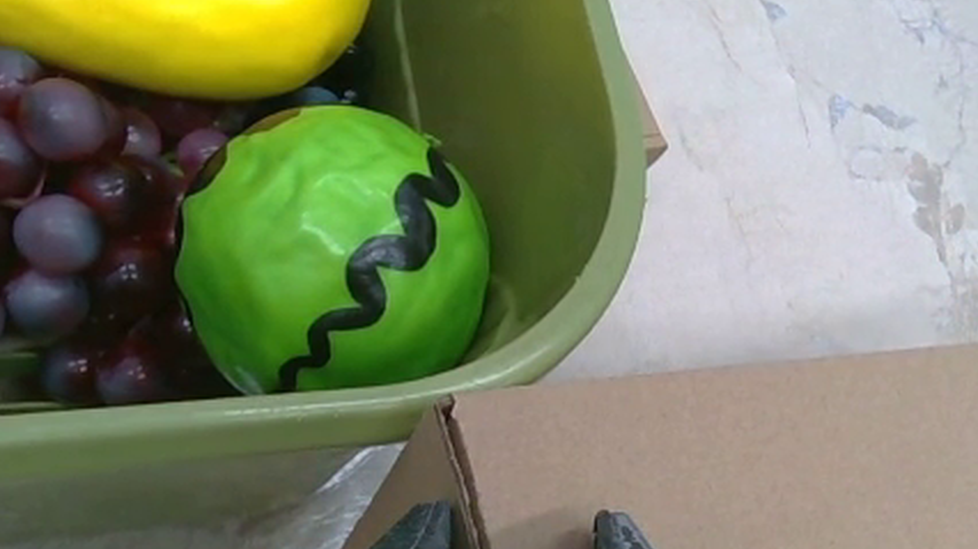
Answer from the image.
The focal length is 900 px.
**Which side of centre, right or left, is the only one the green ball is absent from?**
right

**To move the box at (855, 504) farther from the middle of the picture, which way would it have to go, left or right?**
right

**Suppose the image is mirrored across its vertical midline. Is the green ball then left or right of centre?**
right

